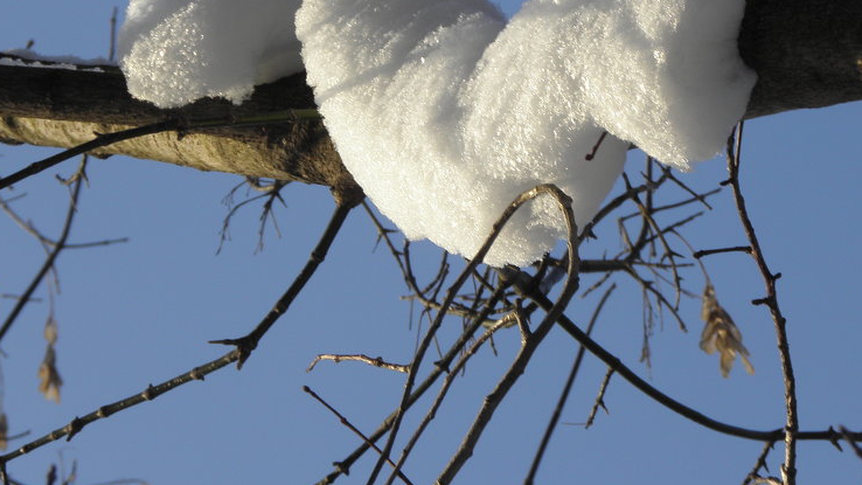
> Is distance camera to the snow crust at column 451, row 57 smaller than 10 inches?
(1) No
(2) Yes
(1) No
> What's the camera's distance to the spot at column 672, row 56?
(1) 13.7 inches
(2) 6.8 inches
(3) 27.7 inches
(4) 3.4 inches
(3) 27.7 inches
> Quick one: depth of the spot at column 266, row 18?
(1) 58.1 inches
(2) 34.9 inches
(2) 34.9 inches
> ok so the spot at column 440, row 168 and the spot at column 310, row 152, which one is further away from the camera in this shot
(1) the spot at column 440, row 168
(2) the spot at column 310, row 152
(2) the spot at column 310, row 152
